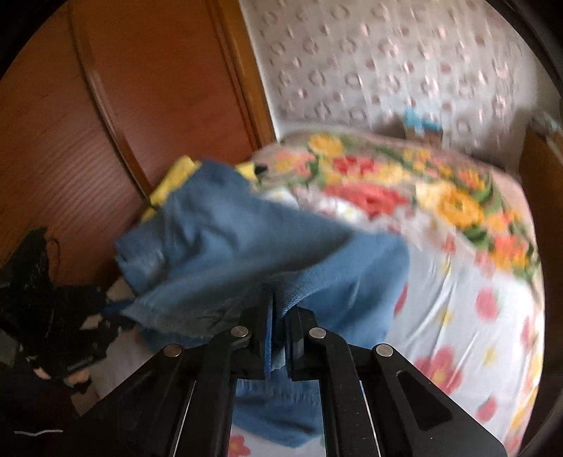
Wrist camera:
1. depth check: point 320,133 vs the bright floral quilt located at 405,183, which is farther
point 320,133
2. Check whether the distance from the camera to point 376,155 is below 150cm. True or false?
True
3. Would point 124,126 be more than 100cm from the camera in this shot? True or false?
False
4. Work out whether point 209,146 or point 365,77 is the more distant one.
point 365,77
